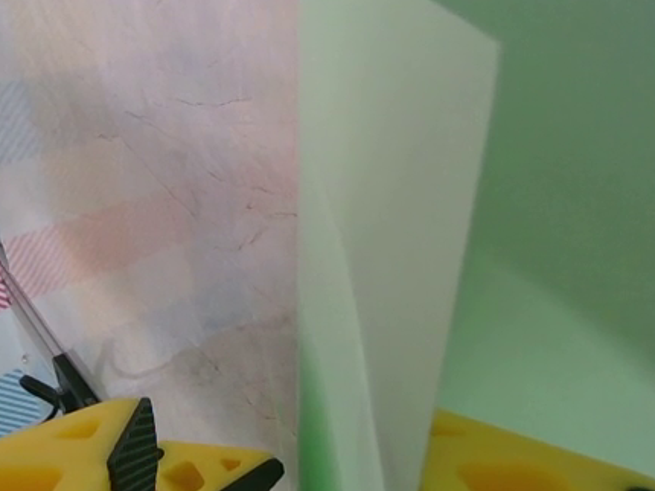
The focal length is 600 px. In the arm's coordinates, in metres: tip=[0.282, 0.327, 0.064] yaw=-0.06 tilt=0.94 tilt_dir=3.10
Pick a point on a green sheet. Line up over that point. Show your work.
Green sheet: pixel (594, 343)
Where the gripper would land: (470, 303)
Offset right in the picture ≈ 0.024 m
Offset up in the picture ≈ 0.005 m (measured in the arm's xy plane; from this camera angle, the point appears below the landing spot)
Picture right, in the arm's axes = (cos(yaw), sin(yaw)) = (cos(-0.06), sin(-0.06)) = (0.998, -0.060)
Picture up, in the arm's axes = (-sin(yaw), cos(yaw)) = (0.060, 0.998)
Move = offset right × picture right + offset up × picture up = 0.024 × (0.998, -0.060) + 0.005 × (0.060, 0.998) = (0.024, 0.004) m
Target = tip + move = (0.282, 0.327) + (0.024, 0.004) = (0.306, 0.331) m
Distance to move = √(0.024² + 0.004²) = 0.024 m
Lined up before moving (within 0.02 m)? 0.024 ≥ 0.02, so no
